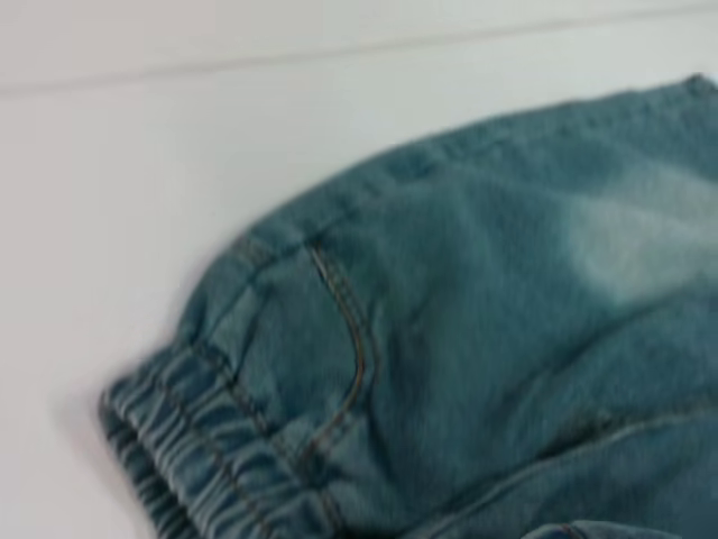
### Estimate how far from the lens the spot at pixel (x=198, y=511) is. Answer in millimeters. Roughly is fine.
238 millimetres.

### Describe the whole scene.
A pair of blue denim bottoms with a gathered elastic waistband lies on a white surface. A curved, stitched pocket edge sits near the waistband, and a paler faded patch shows farther along the fabric. The image is somewhat blurry, and a faint line runs across the white surface near the top.

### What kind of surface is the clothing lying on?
The clothing is lying on a plain white surface.

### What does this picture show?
It shows a blurry close view of blue denim bottoms with an elastic waist, laid on a white surface.

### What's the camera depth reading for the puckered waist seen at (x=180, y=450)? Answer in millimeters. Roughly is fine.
245 millimetres.

